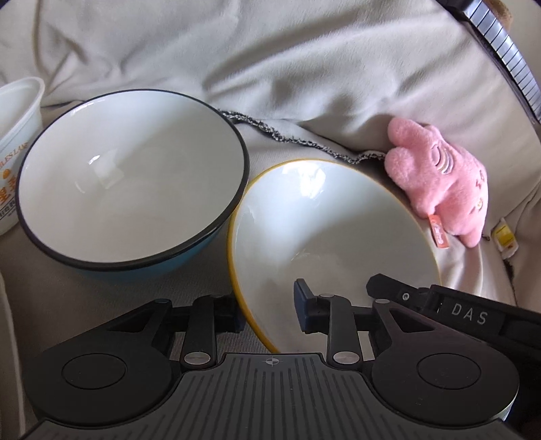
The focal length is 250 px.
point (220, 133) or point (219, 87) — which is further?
point (219, 87)

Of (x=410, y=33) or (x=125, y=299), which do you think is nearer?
(x=125, y=299)

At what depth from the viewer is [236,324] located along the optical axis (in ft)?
0.320

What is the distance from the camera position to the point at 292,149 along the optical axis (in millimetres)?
283

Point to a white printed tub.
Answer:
[17, 135]

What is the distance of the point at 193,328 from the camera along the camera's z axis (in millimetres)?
75

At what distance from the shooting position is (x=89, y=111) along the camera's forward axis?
134 millimetres

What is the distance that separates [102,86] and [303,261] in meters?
0.312

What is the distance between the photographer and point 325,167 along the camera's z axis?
0.171m

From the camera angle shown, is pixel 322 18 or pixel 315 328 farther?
pixel 322 18

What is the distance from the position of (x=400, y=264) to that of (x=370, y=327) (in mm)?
107

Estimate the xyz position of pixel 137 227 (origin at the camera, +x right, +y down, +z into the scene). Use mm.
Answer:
(-97, 3, 166)

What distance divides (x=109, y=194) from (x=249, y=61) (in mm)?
209

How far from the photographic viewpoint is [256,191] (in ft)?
0.484

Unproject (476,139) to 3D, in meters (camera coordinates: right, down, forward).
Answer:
(0.382, -0.156, 0.335)

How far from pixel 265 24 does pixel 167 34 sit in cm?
11.2

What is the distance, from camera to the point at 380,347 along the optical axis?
0.071 meters

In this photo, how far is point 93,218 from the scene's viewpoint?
15.1cm
